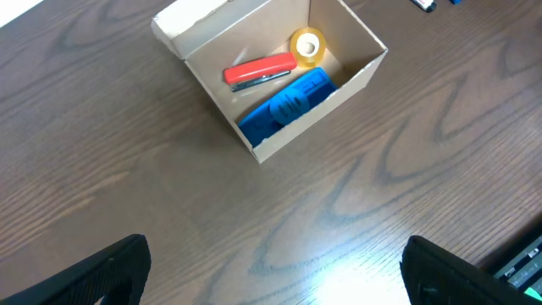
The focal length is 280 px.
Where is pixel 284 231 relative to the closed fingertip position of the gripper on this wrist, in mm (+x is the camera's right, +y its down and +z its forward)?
(17, 71, 271)

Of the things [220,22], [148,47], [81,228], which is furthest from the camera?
[148,47]

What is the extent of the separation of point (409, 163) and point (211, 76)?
29.6 cm

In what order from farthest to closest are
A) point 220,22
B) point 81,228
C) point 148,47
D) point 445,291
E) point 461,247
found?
point 148,47, point 81,228, point 461,247, point 220,22, point 445,291

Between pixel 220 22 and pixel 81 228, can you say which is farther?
pixel 81 228

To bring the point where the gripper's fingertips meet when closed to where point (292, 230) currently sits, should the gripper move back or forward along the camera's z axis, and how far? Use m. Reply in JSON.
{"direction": "forward", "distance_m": 0.270}

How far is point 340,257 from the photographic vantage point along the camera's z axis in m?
0.36

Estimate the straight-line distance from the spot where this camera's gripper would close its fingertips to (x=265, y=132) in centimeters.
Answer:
28.3

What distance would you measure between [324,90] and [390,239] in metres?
0.22

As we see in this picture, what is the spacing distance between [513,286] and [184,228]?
410 mm

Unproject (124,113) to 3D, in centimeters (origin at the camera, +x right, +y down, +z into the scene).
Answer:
(-22.4, -5.9, 41.2)

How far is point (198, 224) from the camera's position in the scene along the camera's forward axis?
374mm

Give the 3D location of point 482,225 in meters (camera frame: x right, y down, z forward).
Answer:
(0.271, 0.094, 0.353)

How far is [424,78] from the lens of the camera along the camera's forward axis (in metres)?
0.40

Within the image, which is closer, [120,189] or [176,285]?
[176,285]

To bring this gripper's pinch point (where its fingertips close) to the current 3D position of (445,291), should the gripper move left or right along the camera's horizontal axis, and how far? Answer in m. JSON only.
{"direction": "right", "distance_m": 0.047}

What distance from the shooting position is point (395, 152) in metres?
0.38

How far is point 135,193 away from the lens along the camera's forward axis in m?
0.39

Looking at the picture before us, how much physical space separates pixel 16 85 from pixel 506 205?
2.421ft

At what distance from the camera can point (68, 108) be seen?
1.376 ft

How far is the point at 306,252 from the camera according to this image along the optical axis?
14.15 inches

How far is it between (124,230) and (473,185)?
0.48m

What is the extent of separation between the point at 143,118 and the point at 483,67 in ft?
1.66

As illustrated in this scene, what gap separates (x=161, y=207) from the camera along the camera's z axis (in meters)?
0.38

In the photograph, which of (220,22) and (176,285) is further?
(176,285)

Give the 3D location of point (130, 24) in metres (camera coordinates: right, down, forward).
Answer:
(-0.231, -0.208, 0.443)

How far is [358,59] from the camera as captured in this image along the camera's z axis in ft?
1.17
